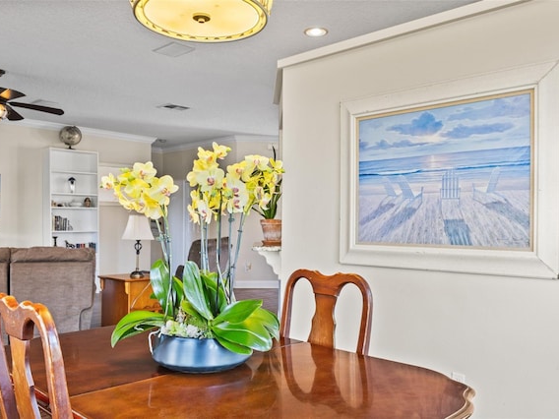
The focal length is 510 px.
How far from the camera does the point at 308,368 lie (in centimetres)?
157

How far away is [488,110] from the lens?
2.78 metres

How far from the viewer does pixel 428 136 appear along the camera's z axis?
3019 mm

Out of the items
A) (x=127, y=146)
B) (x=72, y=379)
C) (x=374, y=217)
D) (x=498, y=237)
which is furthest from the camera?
(x=127, y=146)

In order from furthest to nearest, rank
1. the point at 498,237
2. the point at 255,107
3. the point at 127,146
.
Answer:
the point at 127,146 → the point at 255,107 → the point at 498,237

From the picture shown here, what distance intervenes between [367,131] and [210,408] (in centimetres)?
241

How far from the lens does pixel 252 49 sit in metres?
3.80

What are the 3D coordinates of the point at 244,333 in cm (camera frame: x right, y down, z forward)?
(-10, 36, 146)

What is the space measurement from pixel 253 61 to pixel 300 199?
1251 millimetres

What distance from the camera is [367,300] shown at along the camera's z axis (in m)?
1.86

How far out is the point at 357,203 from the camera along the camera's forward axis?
3333mm

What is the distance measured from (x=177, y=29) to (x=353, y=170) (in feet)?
5.99

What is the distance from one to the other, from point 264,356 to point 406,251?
162cm

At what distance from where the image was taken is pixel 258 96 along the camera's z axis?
5.38 meters

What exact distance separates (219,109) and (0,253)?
9.48 feet

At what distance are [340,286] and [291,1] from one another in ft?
5.92

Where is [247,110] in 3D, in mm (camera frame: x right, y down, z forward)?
(-384, -1188, 6113)

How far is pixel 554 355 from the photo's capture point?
2557 millimetres

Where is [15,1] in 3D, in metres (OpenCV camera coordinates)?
(-1.58, -1.24, 3.06)

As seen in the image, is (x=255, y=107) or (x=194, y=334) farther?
(x=255, y=107)

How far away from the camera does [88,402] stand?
126cm

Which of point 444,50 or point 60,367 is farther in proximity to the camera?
point 444,50

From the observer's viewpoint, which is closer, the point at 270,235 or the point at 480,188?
the point at 480,188
